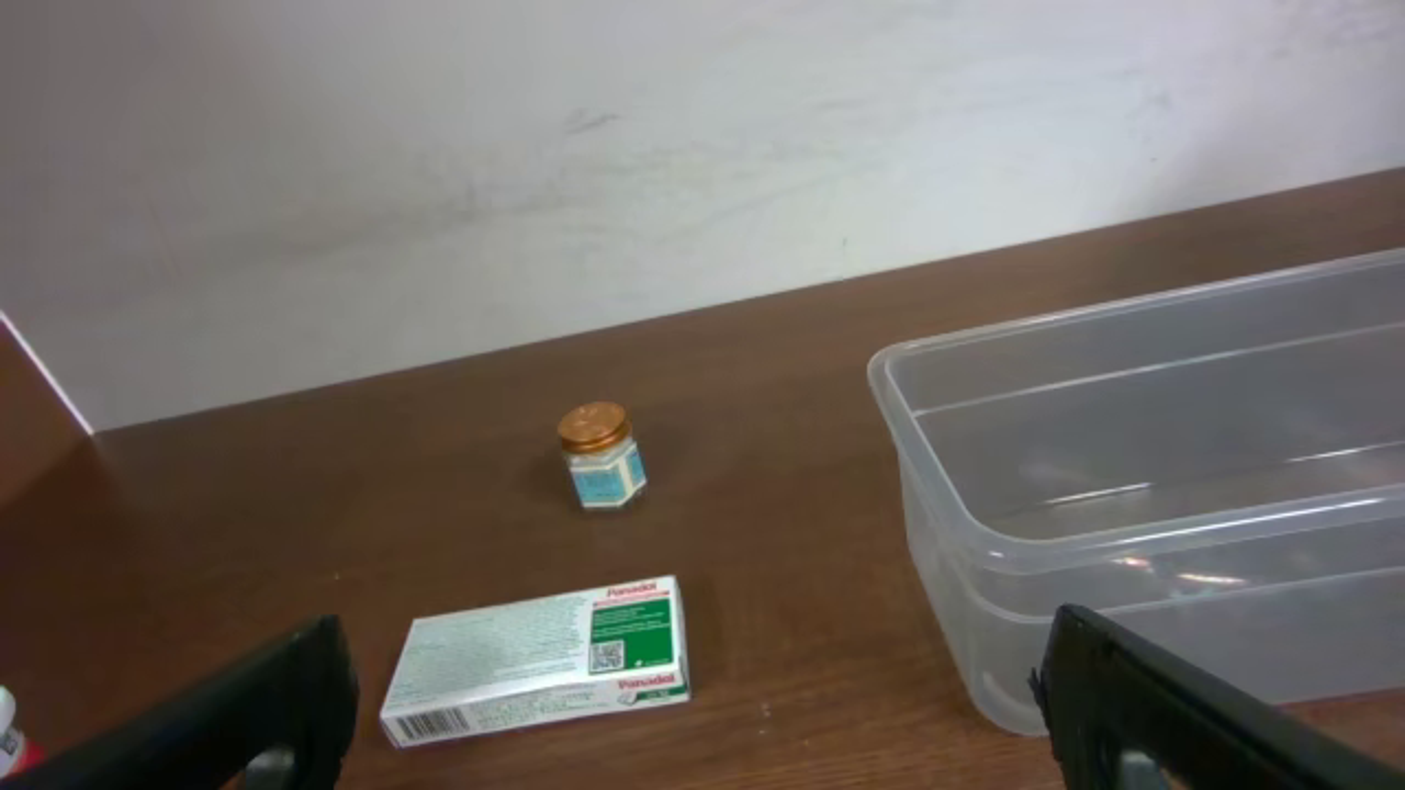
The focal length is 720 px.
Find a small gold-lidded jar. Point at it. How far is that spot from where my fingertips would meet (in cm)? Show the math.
Where the fingertips would meet: pixel (697, 649), depth ≈ 9.5 cm
Small gold-lidded jar: pixel (598, 431), depth ≈ 39.0 cm
Ahead = object depth - fingertip depth = 39.0 - 9.5 = 29.5 cm
Right of the fingertips ≈ -5.7 cm
Down from the fingertips ≈ -1.5 cm
Distance = sqrt(ahead^2 + right^2 + down^2) = sqrt(29.5^2 + (-5.7)^2 + (-1.5)^2) = 30.1 cm
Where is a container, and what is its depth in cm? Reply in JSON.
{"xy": [1149, 439], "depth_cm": 32.4}
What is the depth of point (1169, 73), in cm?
56.2
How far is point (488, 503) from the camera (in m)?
0.44
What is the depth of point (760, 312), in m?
0.60
